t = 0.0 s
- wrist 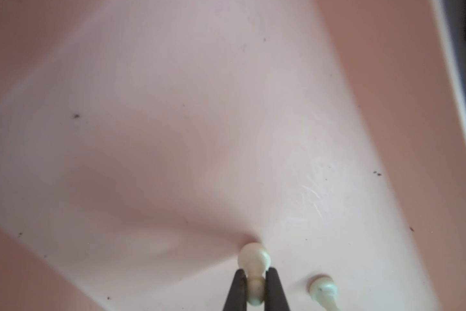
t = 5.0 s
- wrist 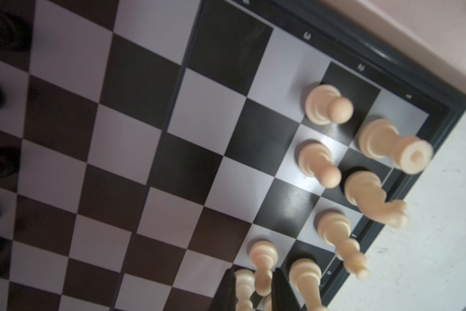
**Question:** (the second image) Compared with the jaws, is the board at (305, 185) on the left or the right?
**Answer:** Right.

